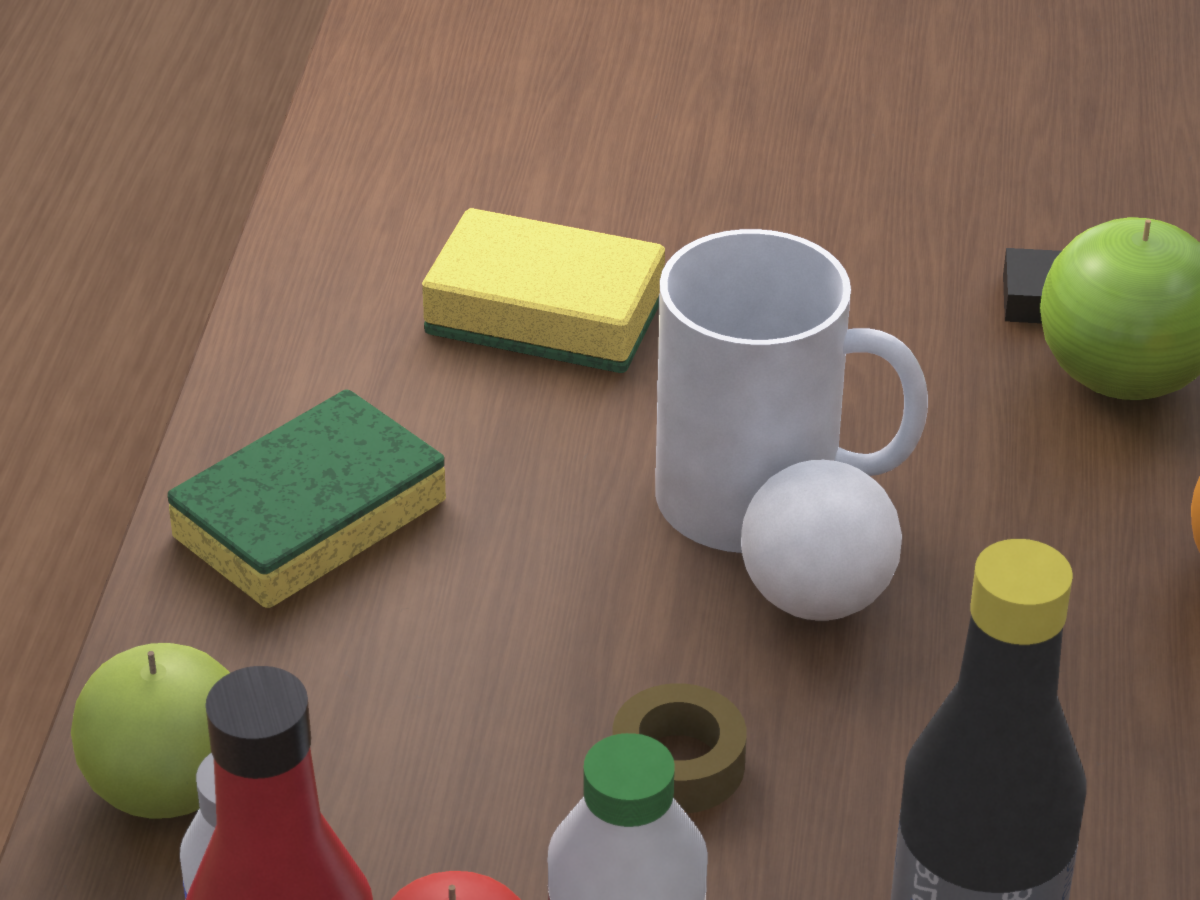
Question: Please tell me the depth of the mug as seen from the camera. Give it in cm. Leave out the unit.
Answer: 117.6

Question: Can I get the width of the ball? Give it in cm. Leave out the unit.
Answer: 6.6

